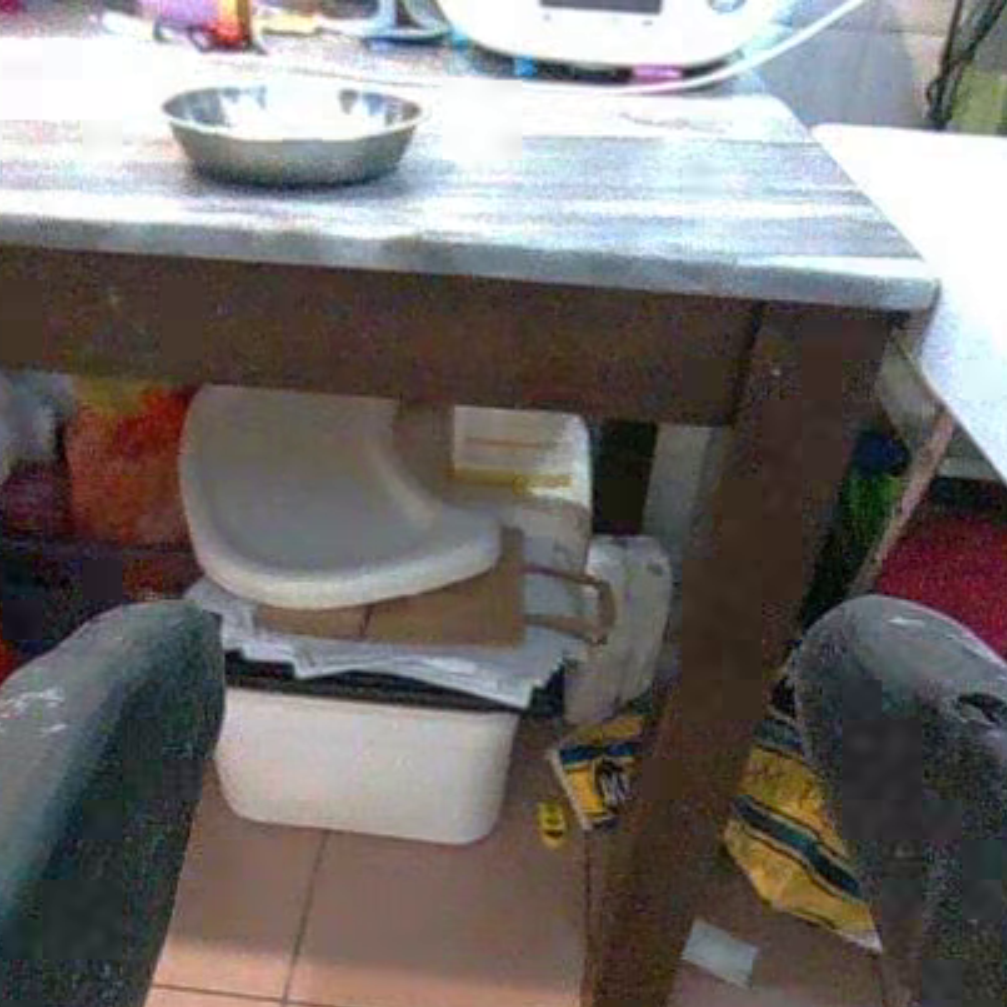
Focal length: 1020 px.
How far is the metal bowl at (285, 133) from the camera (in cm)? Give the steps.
Real span ≈ 11.2 cm
Edge pixels: (173, 133), (411, 133)
Apparent span = 411 - 173 = 238 px
Depth = focal length × real span / apparent span = 1020 × 11.2 / 238 = 48.0 cm
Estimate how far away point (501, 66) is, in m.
0.795
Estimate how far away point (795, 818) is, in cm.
83.3
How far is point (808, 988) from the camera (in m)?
0.950
